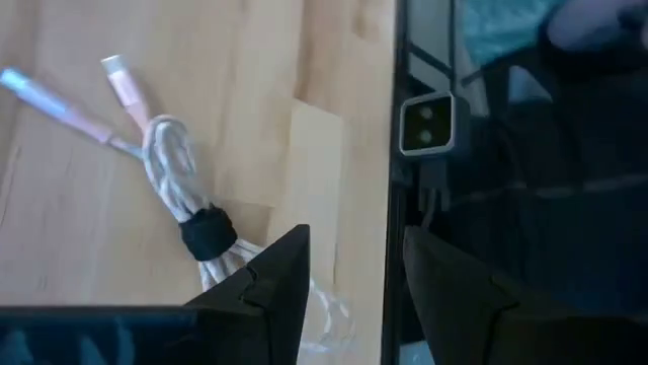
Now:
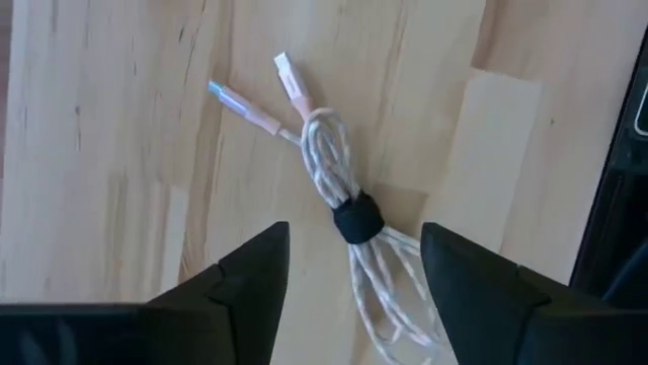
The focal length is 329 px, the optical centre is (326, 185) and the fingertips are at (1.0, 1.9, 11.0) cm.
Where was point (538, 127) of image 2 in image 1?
[345, 151]
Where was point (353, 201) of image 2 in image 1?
[206, 212]
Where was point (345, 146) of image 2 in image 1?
[191, 159]
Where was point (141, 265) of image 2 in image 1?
out of view
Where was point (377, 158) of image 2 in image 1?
[221, 176]
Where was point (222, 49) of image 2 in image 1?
[23, 46]
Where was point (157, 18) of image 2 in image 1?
out of view
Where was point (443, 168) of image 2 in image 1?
[283, 184]
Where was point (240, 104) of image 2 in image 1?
[55, 103]
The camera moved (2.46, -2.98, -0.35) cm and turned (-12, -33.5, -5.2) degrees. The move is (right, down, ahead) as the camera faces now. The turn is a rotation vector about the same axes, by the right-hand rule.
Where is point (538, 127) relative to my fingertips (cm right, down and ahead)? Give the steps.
Match in image 1: (345, 151)
Lens distortion: small
Corrected for the turn = (345, 151) rotated by (12, 33.5, 5.2) degrees = (589, 71)
Parallax in y = 71 - 127 = -56 px
Pixels from centre = 71 - 185 = -114 px
Depth = (focal length × move down - pixels from centre × move ahead) / parallax = (329 × (-2.98) - (-114) × (-0.35)) / (-56) = (-980.42 - 39.9) / (-56) = -1020.32 / (-56) = 18.2 cm
Right of the camera ≈ 11.9 cm
Down from the camera ≈ -3.3 cm
From the fingertips = (right, down, depth) - fingertips = (11.9, -3.3, 18.2) - (1.0, 1.9, 11.0) = (10.9, -5.2, 7.2) cm
Is that point where the fingertips would close? no
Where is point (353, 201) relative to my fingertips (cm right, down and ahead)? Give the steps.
Match in image 1: (206, 212)
Lens distortion: small
Corrected for the turn = (206, 212) rotated by (12, 33.5, 5.2) degrees = (406, 139)
Parallax in y = 139 - 201 = -62 px
Pixels from centre = 139 - 185 = -46 px
Depth = (focal length × move down - pixels from centre × move ahead) / parallax = (329 × (-2.98) - (-46) × (-0.35)) / (-62) = (-980.42 - 16.1) / (-62) = -996.52 / (-62) = 16.1 cm
Right of the camera = (x - centre x) × depth / focal length = (353 - 326) × 16.1 / 329 = 1.3 cm
Down from the camera = (y - centre y) × depth / focal length = (201 - 185) × 16.1 / 329 = 0.8 cm
From the fingertips = (right, down, depth) - fingertips = (1.3, 0.8, 16.1) - (1.0, 1.9, 11.0) = (0.3, -1.1, 5.1) cm
Is that point where the fingertips would close? no
